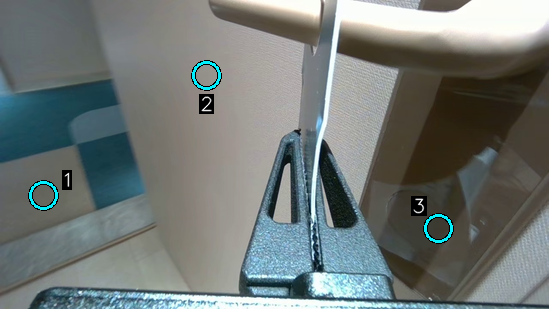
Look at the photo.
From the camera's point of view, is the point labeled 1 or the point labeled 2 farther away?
the point labeled 1

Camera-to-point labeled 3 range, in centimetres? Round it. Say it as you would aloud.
fifteen centimetres

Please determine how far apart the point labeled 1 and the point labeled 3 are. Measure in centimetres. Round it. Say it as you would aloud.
one hundred eighty-four centimetres

